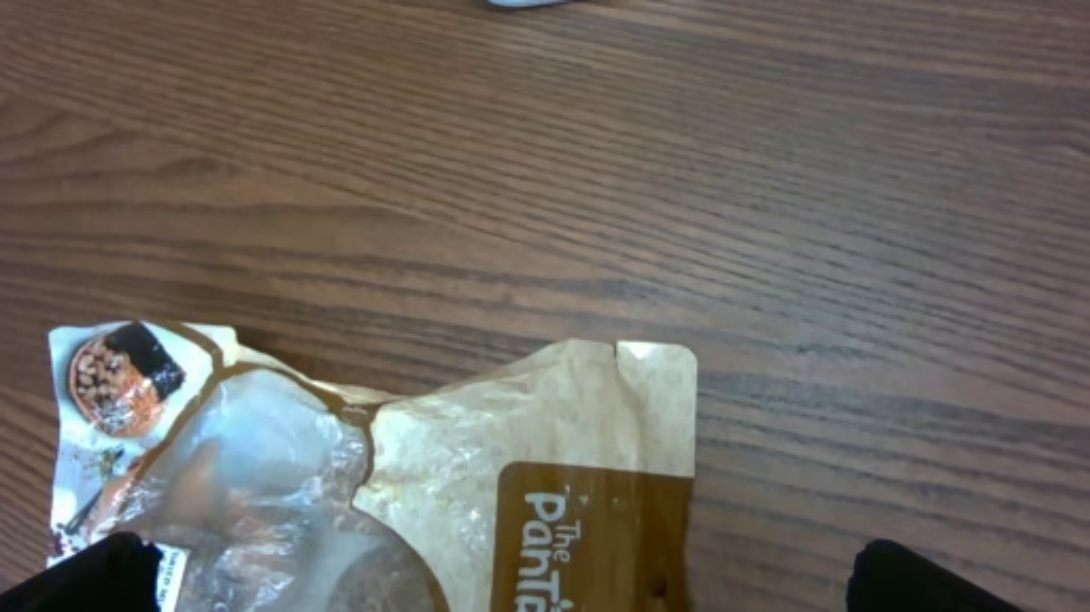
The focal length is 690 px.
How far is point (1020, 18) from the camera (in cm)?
22.5
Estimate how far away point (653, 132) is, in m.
0.247
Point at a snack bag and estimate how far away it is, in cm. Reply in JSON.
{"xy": [421, 545], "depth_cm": 20.8}
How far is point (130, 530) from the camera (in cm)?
23.4
